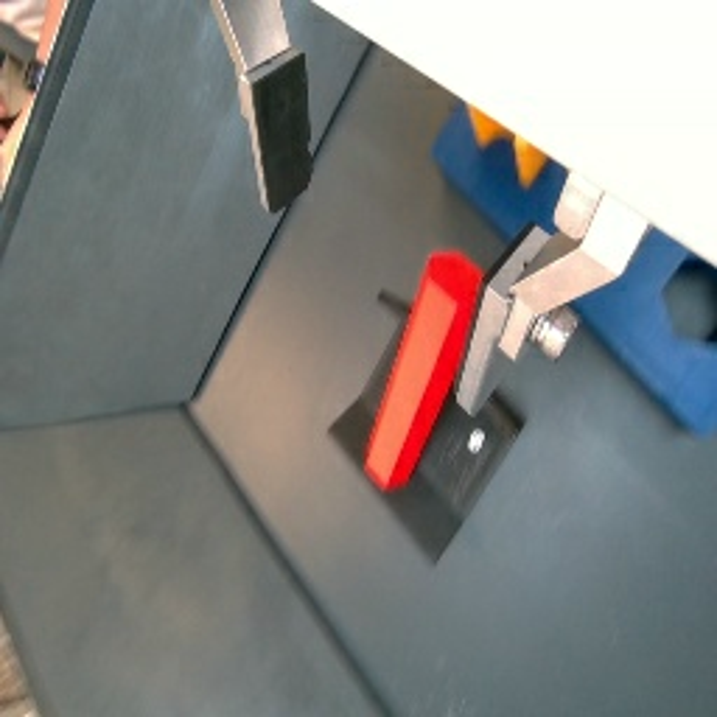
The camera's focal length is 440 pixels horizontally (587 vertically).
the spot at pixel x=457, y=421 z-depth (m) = 0.359
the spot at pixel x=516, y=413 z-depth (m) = 0.340
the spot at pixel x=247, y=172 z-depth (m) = 0.421
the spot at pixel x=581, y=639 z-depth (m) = 0.323
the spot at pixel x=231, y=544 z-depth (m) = 0.429
